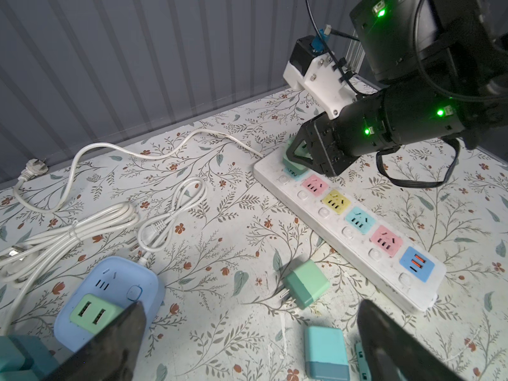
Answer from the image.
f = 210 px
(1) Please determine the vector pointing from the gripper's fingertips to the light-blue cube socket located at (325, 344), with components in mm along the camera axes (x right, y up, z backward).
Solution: (83, -108, -142)
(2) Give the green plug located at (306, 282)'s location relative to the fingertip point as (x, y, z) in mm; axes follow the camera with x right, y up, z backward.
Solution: (71, -58, -178)
